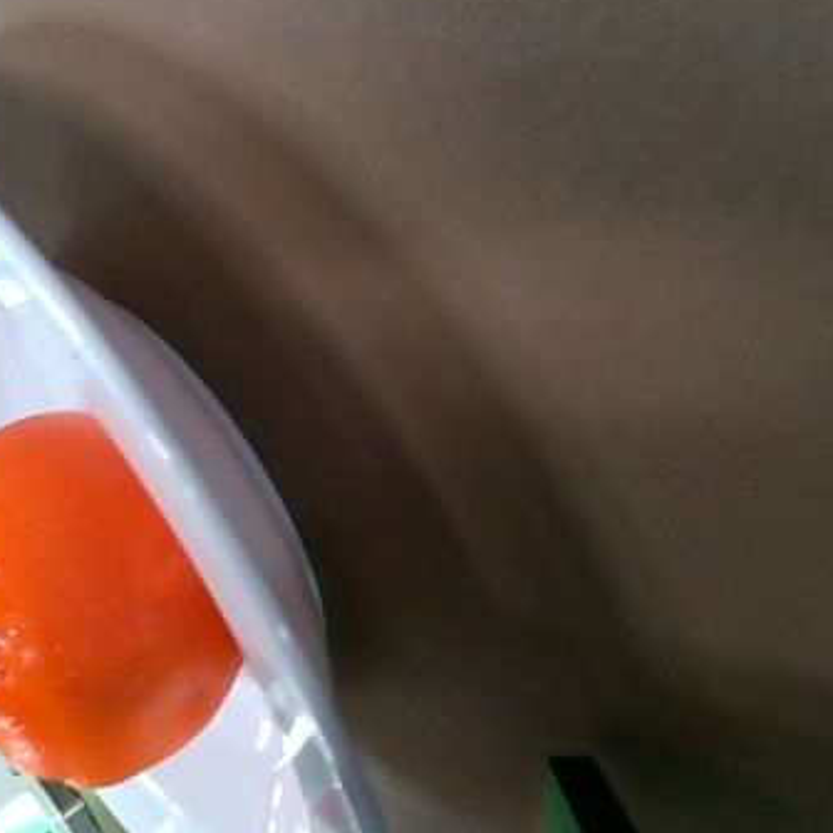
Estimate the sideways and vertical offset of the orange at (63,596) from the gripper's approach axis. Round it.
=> left: 4 centimeters and up: 3 centimeters
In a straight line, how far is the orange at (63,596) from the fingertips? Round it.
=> approx. 5 centimeters
